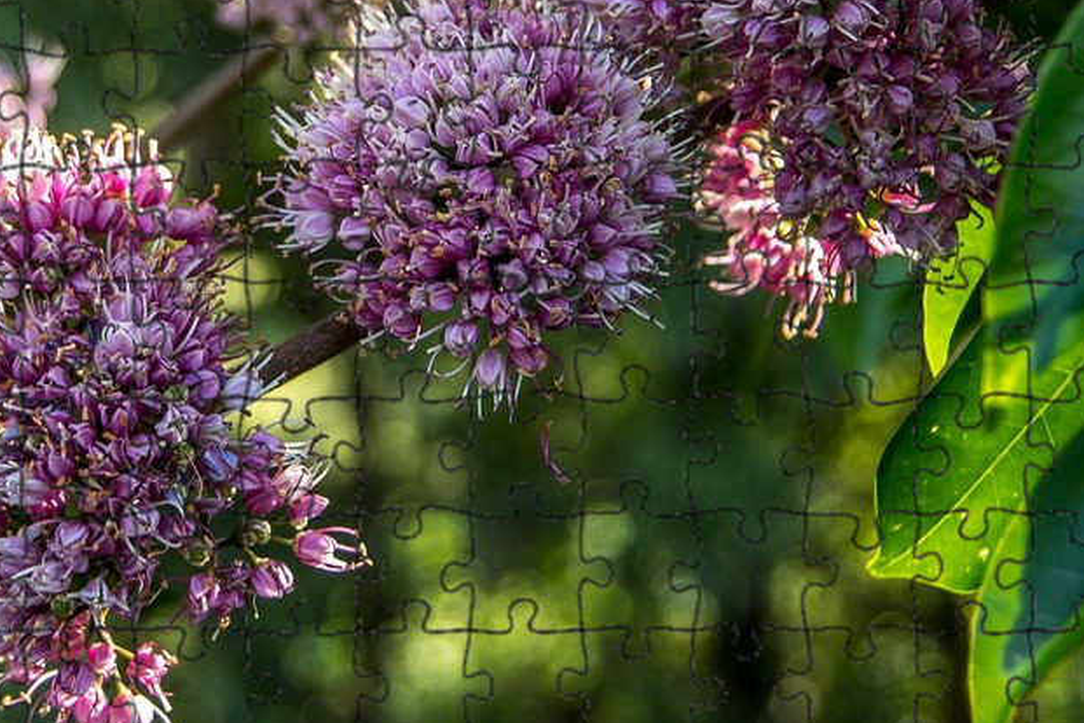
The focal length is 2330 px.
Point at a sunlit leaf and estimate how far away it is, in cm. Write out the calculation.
Position in the image: (971, 467)
Endpoints: (877, 575), (1062, 365)
Span in the image = sqrt((1062 - 877)**2 + (575 - 365)**2) = 280 px
Actual span ~ 4.4 cm
Depth = focal length * actual span / span in the image = 2330 * 4.4 / 280 = 36.6 cm
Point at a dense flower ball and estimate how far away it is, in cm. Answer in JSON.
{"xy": [791, 0], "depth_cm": 33.6}
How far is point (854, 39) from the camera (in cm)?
33.3
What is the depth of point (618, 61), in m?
0.35
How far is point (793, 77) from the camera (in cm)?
34.1
